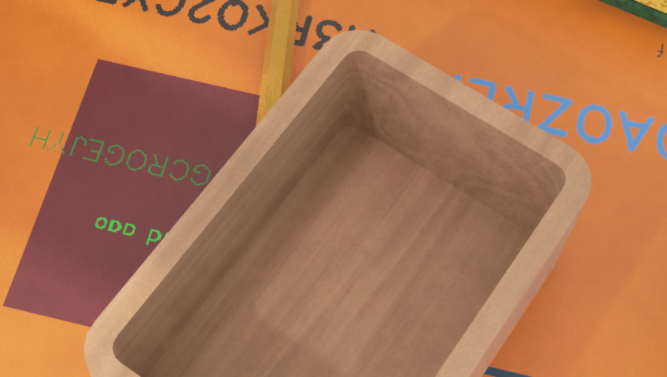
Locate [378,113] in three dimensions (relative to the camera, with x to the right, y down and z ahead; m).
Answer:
(0.013, -0.022, 0.366)

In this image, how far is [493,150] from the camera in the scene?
0.344 metres

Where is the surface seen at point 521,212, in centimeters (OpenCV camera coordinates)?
(5.4, 0.7, 36.1)

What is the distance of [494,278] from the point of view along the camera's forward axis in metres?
0.360

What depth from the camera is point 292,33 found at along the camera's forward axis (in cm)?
39.2

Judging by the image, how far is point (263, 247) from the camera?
36.2cm

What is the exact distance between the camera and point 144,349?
330 mm

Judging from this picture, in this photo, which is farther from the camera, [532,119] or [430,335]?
[532,119]

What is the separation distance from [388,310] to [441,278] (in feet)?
0.060

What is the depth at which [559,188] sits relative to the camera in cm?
33.5

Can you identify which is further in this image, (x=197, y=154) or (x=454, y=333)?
(x=197, y=154)

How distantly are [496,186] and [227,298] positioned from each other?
0.269 feet

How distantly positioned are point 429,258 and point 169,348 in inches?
3.06

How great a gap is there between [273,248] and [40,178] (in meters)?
0.073

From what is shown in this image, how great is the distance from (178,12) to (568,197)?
0.476ft

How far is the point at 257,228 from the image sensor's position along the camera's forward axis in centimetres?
36.0

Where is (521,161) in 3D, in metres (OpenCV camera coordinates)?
(0.050, -0.007, 0.340)

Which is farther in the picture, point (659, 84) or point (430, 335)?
point (659, 84)

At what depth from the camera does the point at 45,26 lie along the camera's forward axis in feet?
1.302

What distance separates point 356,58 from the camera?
0.347 metres

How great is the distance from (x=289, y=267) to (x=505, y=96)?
0.089 metres
